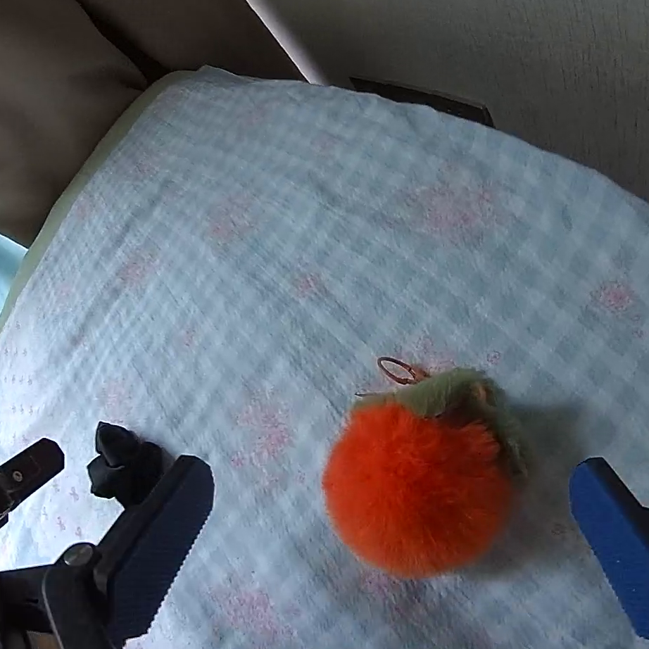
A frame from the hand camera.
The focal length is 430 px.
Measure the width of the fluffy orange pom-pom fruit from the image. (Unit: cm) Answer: 7.5
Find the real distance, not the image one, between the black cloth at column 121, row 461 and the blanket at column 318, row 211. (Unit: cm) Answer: 20.9
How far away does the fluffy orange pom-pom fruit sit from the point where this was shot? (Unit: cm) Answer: 14.4
